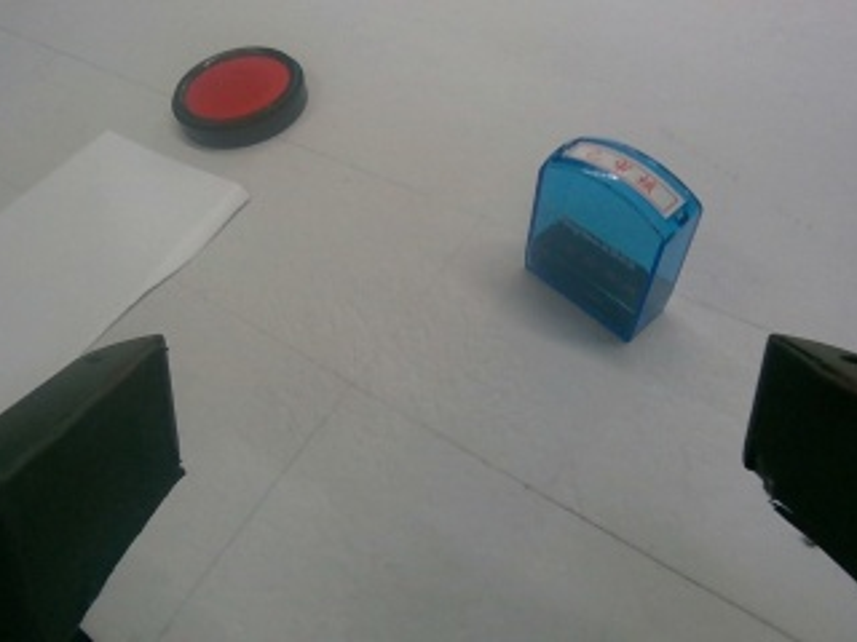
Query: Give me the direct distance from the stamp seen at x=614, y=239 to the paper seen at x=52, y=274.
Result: 234 mm
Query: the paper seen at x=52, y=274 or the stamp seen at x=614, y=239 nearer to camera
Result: the stamp
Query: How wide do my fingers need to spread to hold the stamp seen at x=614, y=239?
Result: 55 mm
